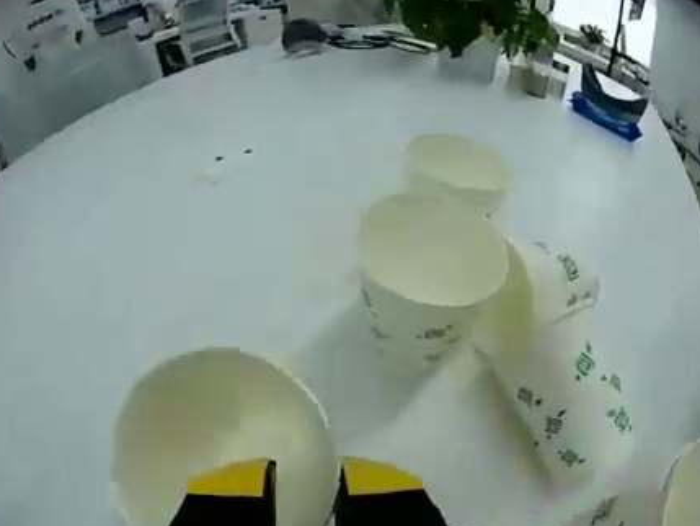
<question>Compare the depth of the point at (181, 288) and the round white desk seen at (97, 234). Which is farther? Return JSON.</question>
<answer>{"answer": "round white desk seen at (97, 234)"}</answer>
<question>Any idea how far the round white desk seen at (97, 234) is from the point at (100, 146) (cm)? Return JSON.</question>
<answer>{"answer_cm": 28.0}</answer>
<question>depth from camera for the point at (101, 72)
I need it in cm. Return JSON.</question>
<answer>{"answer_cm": 59.0}</answer>
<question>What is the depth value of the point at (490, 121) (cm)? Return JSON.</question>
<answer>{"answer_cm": 46.1}</answer>
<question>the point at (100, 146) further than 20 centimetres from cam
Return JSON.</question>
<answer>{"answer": true}</answer>
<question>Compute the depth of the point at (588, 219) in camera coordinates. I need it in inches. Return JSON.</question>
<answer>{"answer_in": 12.2}</answer>
